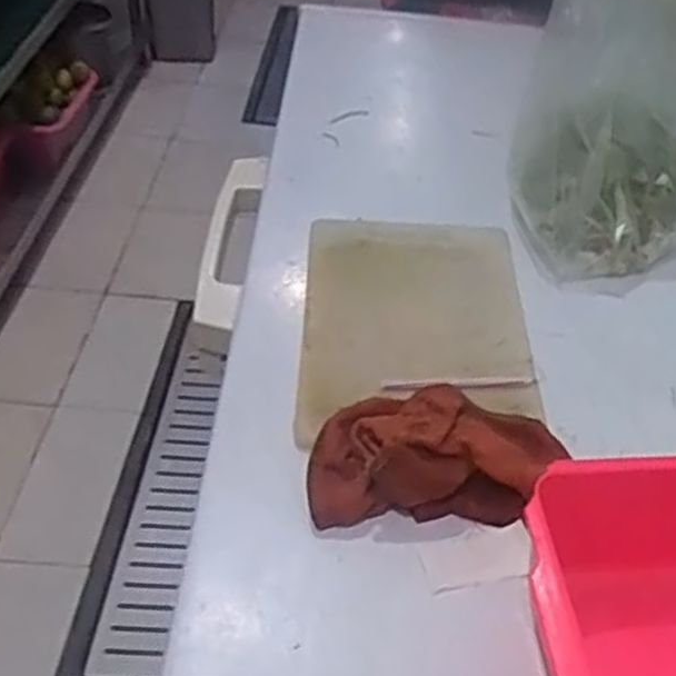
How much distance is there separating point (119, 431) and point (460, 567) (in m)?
1.37

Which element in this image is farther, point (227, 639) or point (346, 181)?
point (346, 181)

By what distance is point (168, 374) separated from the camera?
197.3 centimetres

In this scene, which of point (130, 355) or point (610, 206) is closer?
point (610, 206)

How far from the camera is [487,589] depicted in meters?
0.56

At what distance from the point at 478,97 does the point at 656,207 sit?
331mm

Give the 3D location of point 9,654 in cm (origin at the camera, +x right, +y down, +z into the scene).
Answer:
(-51.7, 50.6, 144.2)

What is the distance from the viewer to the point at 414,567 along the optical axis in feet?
1.89

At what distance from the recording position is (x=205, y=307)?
31.49 inches

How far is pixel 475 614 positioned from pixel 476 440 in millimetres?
120

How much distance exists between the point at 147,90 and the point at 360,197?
1836mm

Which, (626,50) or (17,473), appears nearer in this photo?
(626,50)

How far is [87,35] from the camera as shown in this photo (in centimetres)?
234.2

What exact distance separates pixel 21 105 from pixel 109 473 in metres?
0.87

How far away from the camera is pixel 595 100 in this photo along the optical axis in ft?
2.65

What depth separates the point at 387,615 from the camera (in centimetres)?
55.2

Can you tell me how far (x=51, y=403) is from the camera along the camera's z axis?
6.143ft

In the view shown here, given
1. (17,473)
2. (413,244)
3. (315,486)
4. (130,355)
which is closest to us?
(315,486)

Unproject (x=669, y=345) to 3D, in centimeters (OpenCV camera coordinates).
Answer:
(29.0, 0.7, 74.6)

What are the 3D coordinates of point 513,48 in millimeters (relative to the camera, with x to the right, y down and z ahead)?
(221, -358, 1109)

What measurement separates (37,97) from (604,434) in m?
1.85

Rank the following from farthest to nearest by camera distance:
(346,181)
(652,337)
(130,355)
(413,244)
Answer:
(130,355) > (346,181) > (413,244) > (652,337)

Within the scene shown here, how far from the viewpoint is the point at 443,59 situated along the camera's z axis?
3.794 feet
